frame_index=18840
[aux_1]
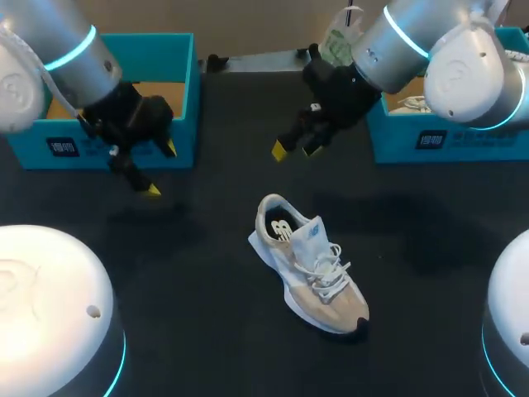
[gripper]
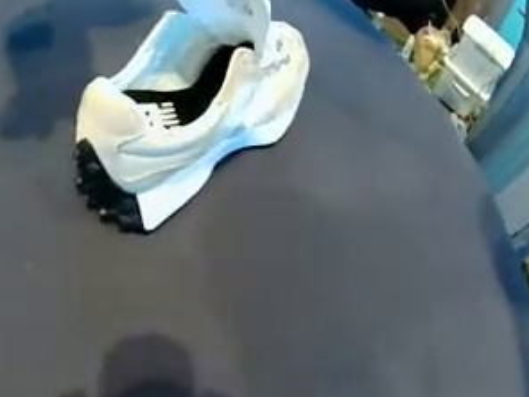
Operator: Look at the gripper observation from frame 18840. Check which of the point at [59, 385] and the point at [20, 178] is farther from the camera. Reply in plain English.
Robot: The point at [20, 178] sits farther back.
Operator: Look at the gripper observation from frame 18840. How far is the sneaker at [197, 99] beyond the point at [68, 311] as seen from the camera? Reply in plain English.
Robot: It's 2.8in deeper.
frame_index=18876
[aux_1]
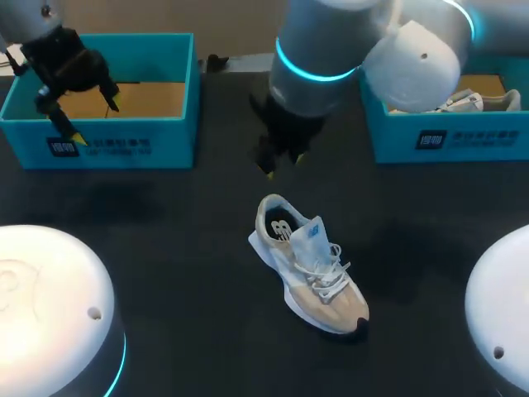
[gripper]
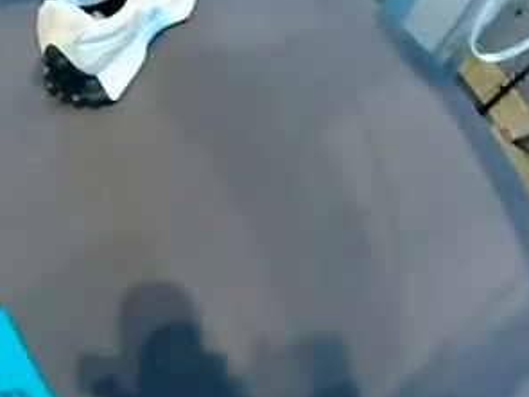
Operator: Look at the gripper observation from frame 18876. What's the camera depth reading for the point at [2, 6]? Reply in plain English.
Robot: Close to 15.7in.
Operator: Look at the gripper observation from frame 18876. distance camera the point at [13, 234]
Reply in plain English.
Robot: I'd say 11.5in.
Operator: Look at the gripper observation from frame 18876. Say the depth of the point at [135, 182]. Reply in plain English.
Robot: 13.3in, roughly.
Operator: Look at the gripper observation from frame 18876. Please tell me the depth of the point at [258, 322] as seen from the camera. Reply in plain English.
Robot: It's roughly 12.5in from the lens.
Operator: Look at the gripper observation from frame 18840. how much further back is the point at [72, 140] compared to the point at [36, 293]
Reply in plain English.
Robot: Around 3.1in, I think.
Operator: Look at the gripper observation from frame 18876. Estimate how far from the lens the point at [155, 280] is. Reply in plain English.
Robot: I'd say 12.1in.
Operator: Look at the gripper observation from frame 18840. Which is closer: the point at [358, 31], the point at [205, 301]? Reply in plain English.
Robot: That's the point at [205, 301].
